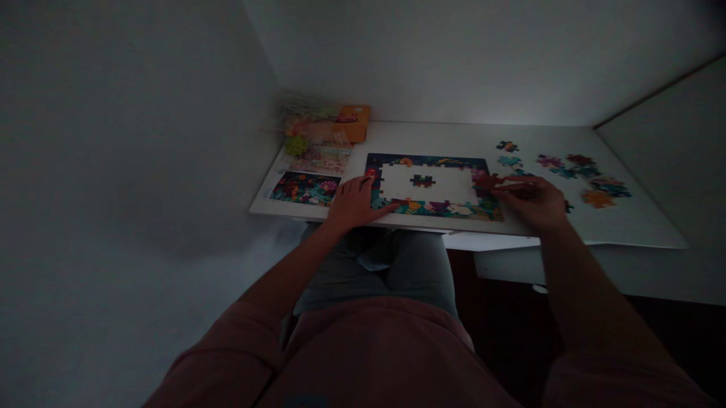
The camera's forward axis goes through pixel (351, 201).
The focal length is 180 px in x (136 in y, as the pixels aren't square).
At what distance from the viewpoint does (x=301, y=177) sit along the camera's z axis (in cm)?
45.6

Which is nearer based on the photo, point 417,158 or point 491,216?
point 491,216

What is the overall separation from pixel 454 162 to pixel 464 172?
43mm

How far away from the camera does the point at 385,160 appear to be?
1.554ft

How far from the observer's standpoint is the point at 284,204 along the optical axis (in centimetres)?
41.7

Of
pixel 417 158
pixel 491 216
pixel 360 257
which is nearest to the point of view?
pixel 491 216

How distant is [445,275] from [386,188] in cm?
33.8

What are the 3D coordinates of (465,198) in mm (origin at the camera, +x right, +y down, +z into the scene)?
(262, -10, 403)

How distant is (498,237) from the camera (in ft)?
1.716

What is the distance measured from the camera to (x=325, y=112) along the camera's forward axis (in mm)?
458

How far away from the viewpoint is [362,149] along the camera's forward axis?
50.1 cm

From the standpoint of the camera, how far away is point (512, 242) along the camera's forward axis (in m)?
0.522

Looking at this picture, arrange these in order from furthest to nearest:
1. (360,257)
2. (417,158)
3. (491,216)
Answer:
(360,257) → (417,158) → (491,216)

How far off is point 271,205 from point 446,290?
500 mm

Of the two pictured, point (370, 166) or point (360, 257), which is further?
point (360, 257)

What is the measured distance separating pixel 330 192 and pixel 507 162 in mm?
467

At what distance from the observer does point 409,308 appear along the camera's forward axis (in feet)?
1.186

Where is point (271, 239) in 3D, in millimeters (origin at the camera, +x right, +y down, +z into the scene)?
(-249, 155, 540)

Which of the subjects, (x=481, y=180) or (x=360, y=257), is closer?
(x=481, y=180)

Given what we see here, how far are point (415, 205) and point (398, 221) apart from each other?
0.063m

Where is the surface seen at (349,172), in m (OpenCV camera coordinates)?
(-0.005, -0.101, 0.455)

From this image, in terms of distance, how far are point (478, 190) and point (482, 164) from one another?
113 mm

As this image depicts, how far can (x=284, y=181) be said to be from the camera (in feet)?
1.476
